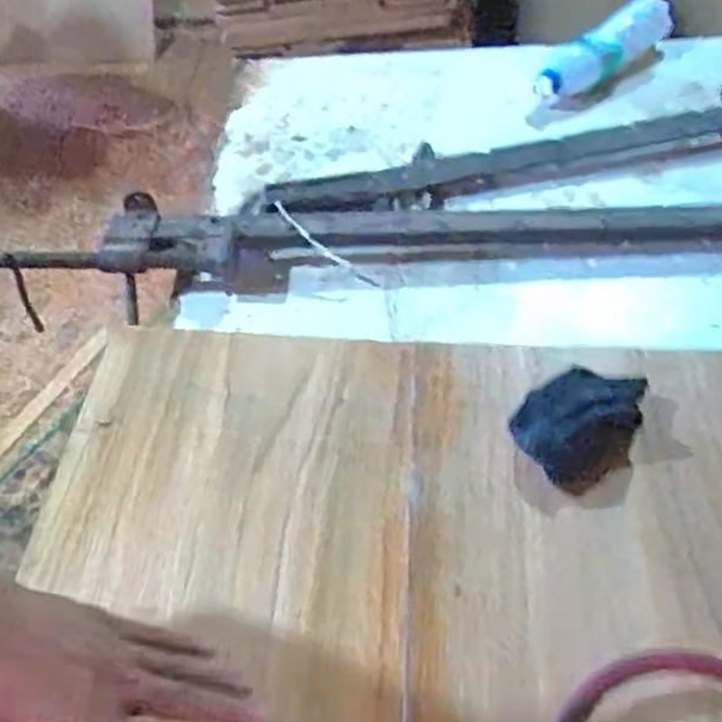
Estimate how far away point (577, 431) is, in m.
0.57
